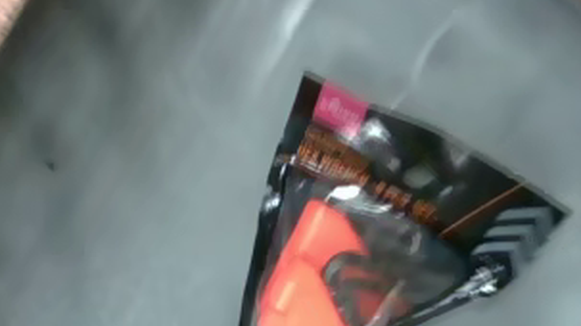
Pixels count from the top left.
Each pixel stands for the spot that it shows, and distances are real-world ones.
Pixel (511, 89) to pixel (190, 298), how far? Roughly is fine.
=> 12 cm
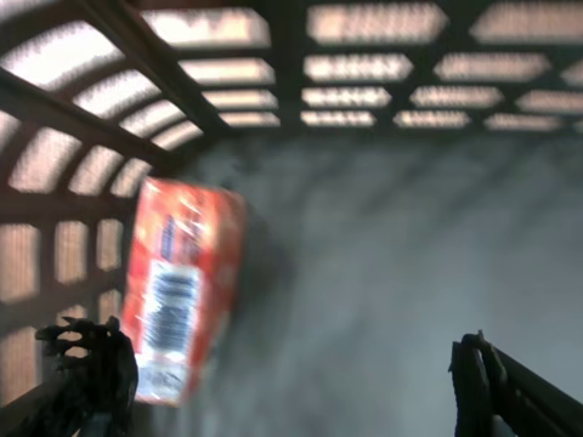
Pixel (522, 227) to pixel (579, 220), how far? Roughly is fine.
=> 3 cm
